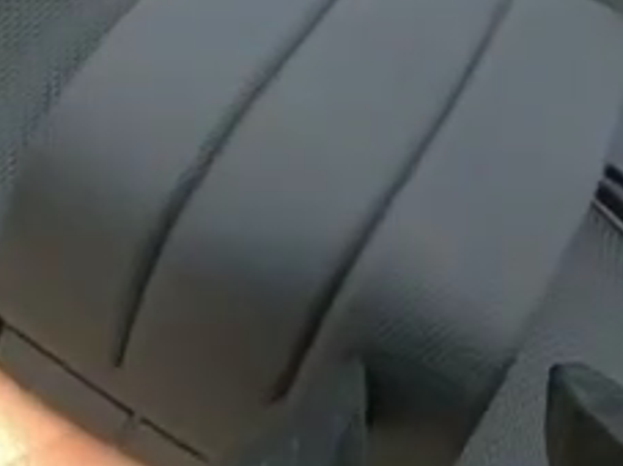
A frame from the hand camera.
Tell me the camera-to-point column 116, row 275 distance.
11 centimeters

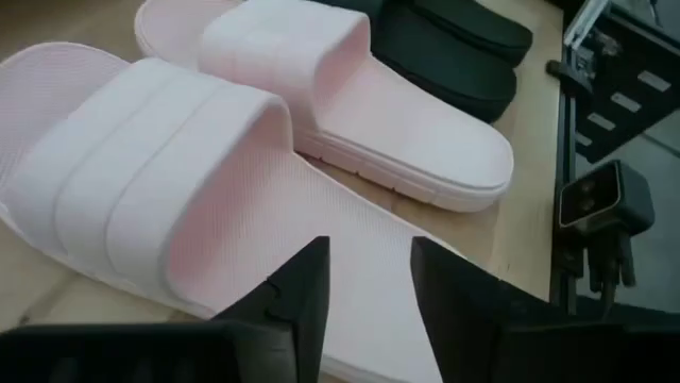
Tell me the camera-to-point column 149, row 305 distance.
15 centimeters

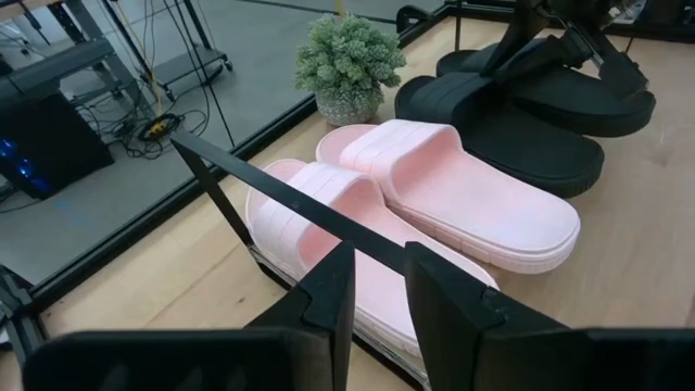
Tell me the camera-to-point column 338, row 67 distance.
43 centimeters

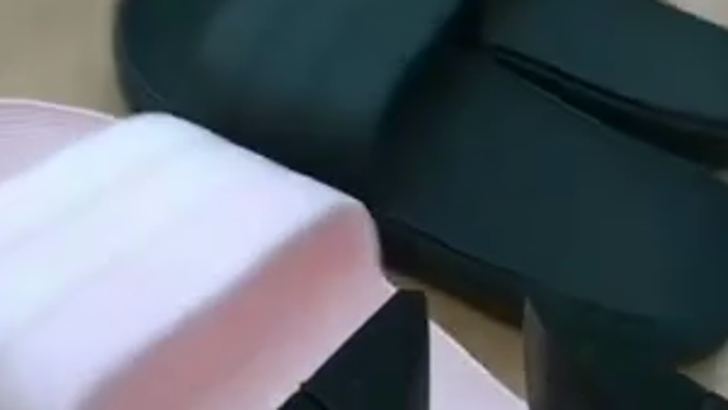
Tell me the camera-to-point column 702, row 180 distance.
26 centimeters

